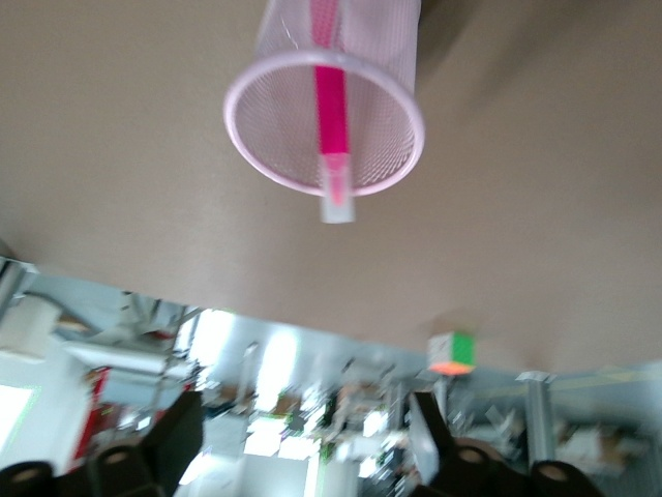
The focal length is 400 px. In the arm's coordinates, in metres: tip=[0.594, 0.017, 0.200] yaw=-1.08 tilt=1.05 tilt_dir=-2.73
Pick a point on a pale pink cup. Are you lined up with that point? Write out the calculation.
Pale pink cup: at (393, 155)
Spot straight below the gripper: (360, 62)
Offset right in the picture ≈ 0.023 m
Offset up in the picture ≈ 0.031 m (measured in the arm's xy plane; from this camera angle, the point appears below the landing spot)
Picture right, in the arm's axes = (cos(yaw), sin(yaw)) = (cos(-1.08), sin(-1.08)) = (0.471, -0.882)
Picture up, in the arm's axes = (-sin(yaw), cos(yaw)) = (0.882, 0.471)
Move = offset right × picture right + offset up × picture up = 0.023 × (0.471, -0.882) + 0.031 × (0.882, 0.471) = (0.038, -0.006) m
New position = tip + move = (0.594, 0.017) + (0.038, -0.006) = (0.632, 0.011) m
Length of the move = √(0.038² + (-0.006)²) = 0.038 m
Lined up (within 0.02 m)? 0.038 ≥ 0.02, so no
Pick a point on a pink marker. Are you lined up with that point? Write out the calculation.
Pink marker: at (329, 104)
Spot straight below the gripper: (360, 62)
Offset right in the picture ≈ -0.006 m
Offset up in the picture ≈ 0.054 m (measured in the arm's xy plane; from this camera angle, the point appears below the landing spot)
Picture right, in the arm's axes = (cos(yaw), sin(yaw)) = (cos(-1.08), sin(-1.08)) = (0.471, -0.882)
Picture up, in the arm's axes = (-sin(yaw), cos(yaw)) = (0.882, 0.471)
Move = offset right × picture right + offset up × picture up = -0.006 × (0.471, -0.882) + 0.054 × (0.882, 0.471) = (0.045, 0.031) m
New position = tip + move = (0.594, 0.017) + (0.045, 0.031) = (0.639, 0.048) m
Length of the move = √(0.045² + 0.031²) = 0.055 m
Lined up (within 0.02 m)? 0.055 ≥ 0.02, so no
